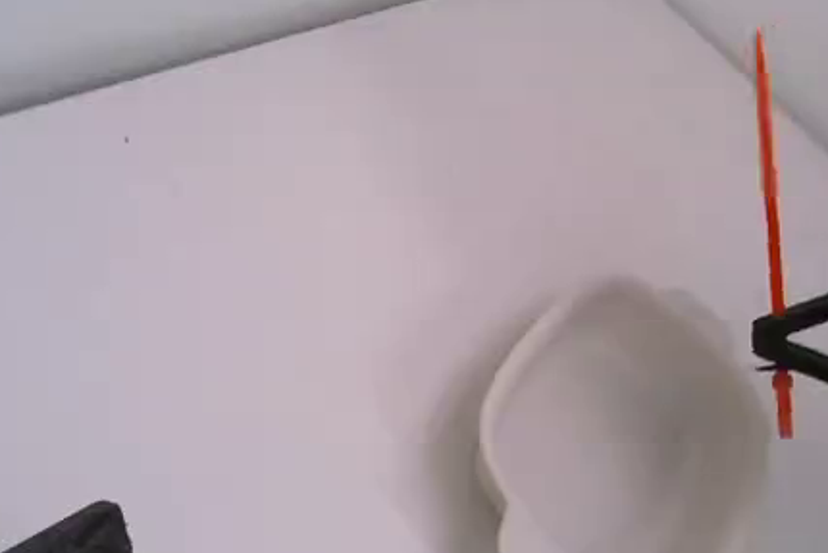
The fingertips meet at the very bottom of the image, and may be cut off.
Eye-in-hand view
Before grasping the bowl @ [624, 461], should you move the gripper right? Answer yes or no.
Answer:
yes
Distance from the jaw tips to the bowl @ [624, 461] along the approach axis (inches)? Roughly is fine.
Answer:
about 10 in
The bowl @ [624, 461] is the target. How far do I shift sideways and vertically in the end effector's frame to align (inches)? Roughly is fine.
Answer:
right 3 in / down 8 in
